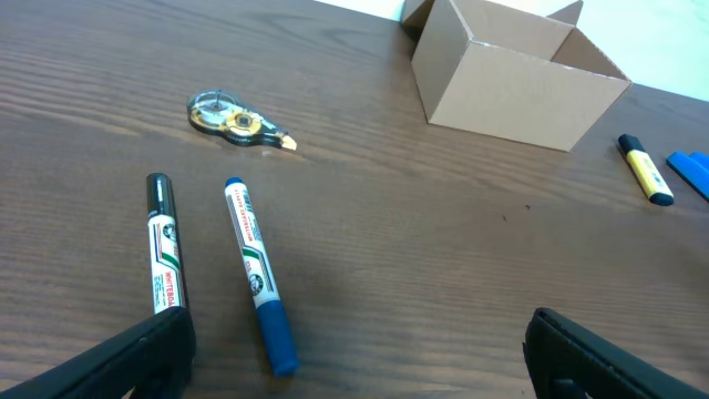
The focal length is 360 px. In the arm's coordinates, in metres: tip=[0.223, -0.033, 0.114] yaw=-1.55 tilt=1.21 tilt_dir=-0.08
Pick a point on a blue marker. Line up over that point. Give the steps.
Blue marker: at (259, 275)
Going straight down, the gripper lands: below the image
Offset right in the image ~ -0.029 m
Offset up in the image ~ 0.073 m
Image right, in the arm's axes = (cos(yaw), sin(yaw)) = (cos(-1.55), sin(-1.55)) = (0.021, -1.000)
Image up, in the arm's axes = (-sin(yaw), cos(yaw)) = (1.000, 0.021)
Move = offset right * image right + offset up * image up = -0.029 * (0.021, -1.000) + 0.073 * (1.000, 0.021) = (0.072, 0.031) m
Target = tip + move = (0.223, -0.033) + (0.072, 0.031) = (0.295, -0.002) m
Distance to move = sqrt(0.072**2 + 0.031**2) = 0.078 m
Lined up to begin with (within 0.02 m)? 0.078 >= 0.02, so no
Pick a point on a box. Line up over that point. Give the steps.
Box: at (521, 83)
Going straight down, the gripper lands: below the image
Offset right in the image ~ 0.185 m
Offset up in the image ~ 0.294 m
Image right, in the arm's axes = (cos(yaw), sin(yaw)) = (cos(-1.55), sin(-1.55)) = (0.021, -1.000)
Image up, in the arm's axes = (-sin(yaw), cos(yaw)) = (1.000, 0.021)
Move = offset right * image right + offset up * image up = 0.185 * (0.021, -1.000) + 0.294 * (1.000, 0.021) = (0.298, -0.179) m
Target = tip + move = (0.223, -0.033) + (0.298, -0.179) = (0.521, -0.212) m
Distance to move = sqrt(0.298**2 + (-0.179)**2) = 0.348 m
Lined up to begin with (within 0.02 m)? 0.348 >= 0.02, so no
